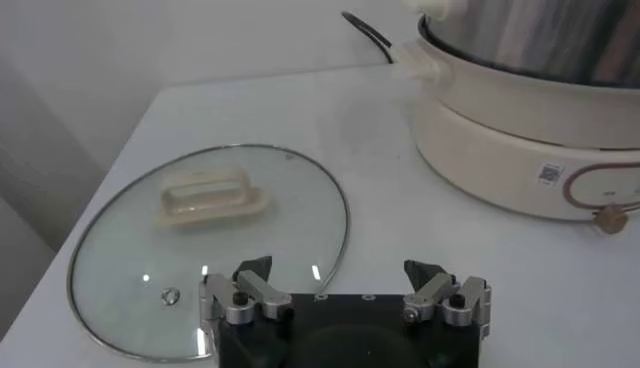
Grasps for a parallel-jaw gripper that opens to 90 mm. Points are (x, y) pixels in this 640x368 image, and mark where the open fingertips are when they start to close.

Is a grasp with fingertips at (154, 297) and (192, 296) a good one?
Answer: Yes

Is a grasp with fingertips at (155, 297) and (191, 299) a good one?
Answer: Yes

